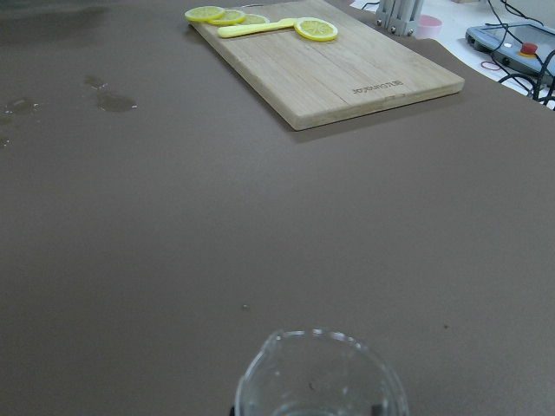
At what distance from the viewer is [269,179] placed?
0.347 metres

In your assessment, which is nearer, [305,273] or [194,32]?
[305,273]

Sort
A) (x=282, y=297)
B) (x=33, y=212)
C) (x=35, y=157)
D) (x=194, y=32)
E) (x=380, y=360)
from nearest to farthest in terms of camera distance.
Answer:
1. (x=380, y=360)
2. (x=282, y=297)
3. (x=33, y=212)
4. (x=35, y=157)
5. (x=194, y=32)

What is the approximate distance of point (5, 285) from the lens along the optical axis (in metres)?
0.251

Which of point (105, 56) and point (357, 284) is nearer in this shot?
point (357, 284)

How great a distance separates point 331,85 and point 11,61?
38.4cm

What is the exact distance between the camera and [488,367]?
0.234 m

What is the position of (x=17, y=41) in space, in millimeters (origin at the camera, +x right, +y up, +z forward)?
(-342, 217, 522)

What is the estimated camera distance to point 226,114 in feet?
1.383

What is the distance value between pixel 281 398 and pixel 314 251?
0.359 ft

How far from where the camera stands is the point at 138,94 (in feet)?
1.447

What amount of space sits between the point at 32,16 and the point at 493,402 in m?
0.718

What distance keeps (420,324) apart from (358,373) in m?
0.060

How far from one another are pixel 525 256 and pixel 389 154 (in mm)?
147

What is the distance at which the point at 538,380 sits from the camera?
0.753 ft

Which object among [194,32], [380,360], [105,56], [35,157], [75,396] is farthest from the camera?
[194,32]

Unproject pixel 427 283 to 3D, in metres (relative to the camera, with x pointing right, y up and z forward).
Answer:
(0.103, -0.053, 0.276)

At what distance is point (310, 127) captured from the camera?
0.413 metres

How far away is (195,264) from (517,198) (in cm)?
28.1

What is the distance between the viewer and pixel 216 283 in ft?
0.865

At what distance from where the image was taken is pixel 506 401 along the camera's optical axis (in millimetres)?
220

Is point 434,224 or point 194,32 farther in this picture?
point 194,32

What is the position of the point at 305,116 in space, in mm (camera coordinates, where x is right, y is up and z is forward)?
(27, 90, 401)
